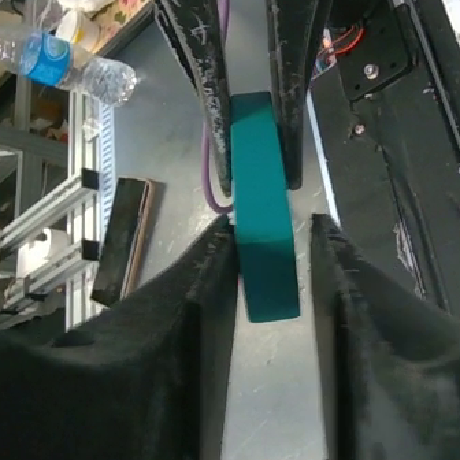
Q1. Estimate the teal block @ (258, 162)'s real width, not how big it looks in the image. Measure in cm.
A1. 1.3 cm

Q2. Give me the range from the camera to the teal block @ (258, 162).
a) 15.6 cm
b) 33.0 cm
A2. a)

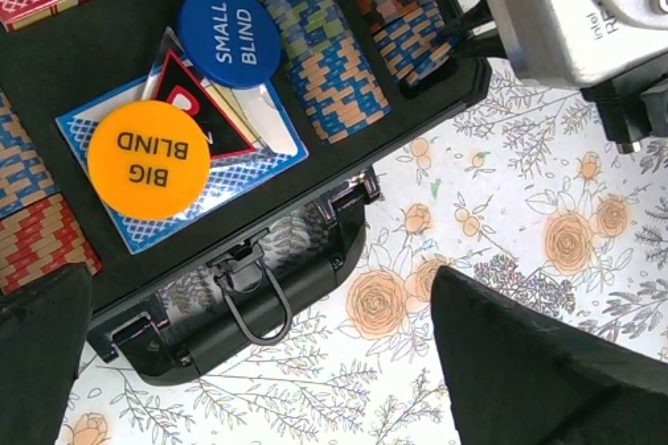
Q3. Estimate the orange BIG BLIND disc @ (147, 152)'s real width, not how big it looks in the image.
a) 9.2 cm
b) 1.3 cm
c) 2.5 cm
d) 4.8 cm
A3. d)

Q4. Give me the range from the camera to the orange BIG BLIND disc @ (147, 152).
a) 106.9 cm
b) 10.5 cm
c) 49.3 cm
d) 22.7 cm
A4. d)

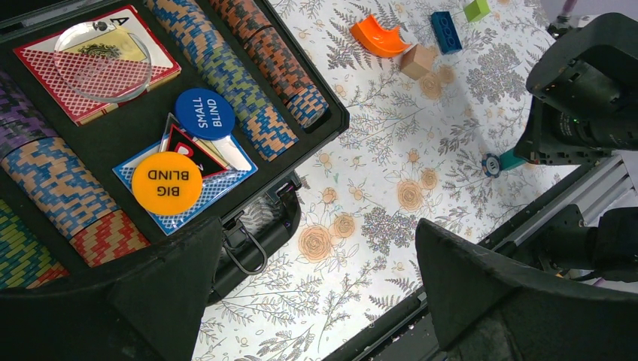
Q5. Estimate the yellow disc @ (167, 174)'s real width, not how big it looks in the image.
a) 1.0 cm
b) 4.8 cm
c) 2.2 cm
A5. b)

Q6. Give me the range from the camera to the blue disc @ (205, 113).
a) 13.1 cm
b) 26.7 cm
c) 6.5 cm
A6. b)

